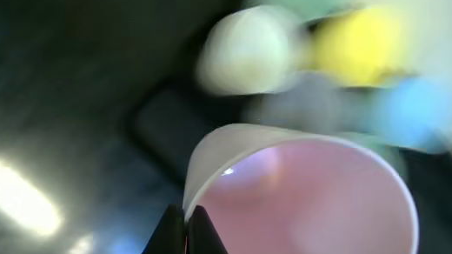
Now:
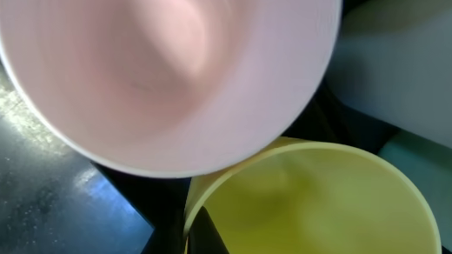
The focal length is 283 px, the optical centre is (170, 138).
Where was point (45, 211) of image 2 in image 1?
[125, 212]
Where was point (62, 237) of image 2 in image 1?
[134, 226]
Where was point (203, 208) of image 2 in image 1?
on the gripper
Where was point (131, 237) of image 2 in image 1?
hidden
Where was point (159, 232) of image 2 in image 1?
on the gripper
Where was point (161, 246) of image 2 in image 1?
on the gripper
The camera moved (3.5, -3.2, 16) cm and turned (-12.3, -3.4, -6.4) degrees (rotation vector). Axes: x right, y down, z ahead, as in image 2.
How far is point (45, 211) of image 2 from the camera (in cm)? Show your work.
Match in image 1: (125, 212)
Lens distortion: small
Without the rotation = (125, 212) rotated by (12.3, 3.4, 6.4) degrees = (139, 145)
Disparity in x = 139 - 45 = 94 px
Pixels from centre = 139 - 170 = -31 px
Depth = (focal length * move right - pixels from centre * move ahead) / disparity = (283 * 3.5 - (-31) * 16) / 94 = (990.5 - (-496)) / 94 = 1486.5 / 94 = 15.8 cm
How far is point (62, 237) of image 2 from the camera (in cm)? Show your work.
Match in image 1: (134, 226)
Lens distortion: small
Without the rotation = (134, 226) rotated by (12.3, 3.4, 6.4) degrees = (146, 159)
Disparity in x = 146 - 62 = 84 px
Pixels from centre = 146 - 170 = -24 px
Depth = (focal length * move right - pixels from centre * move ahead) / disparity = (283 * 3.5 - (-24) * 16) / 84 = (990.5 - (-384)) / 84 = 1374.5 / 84 = 16.4 cm
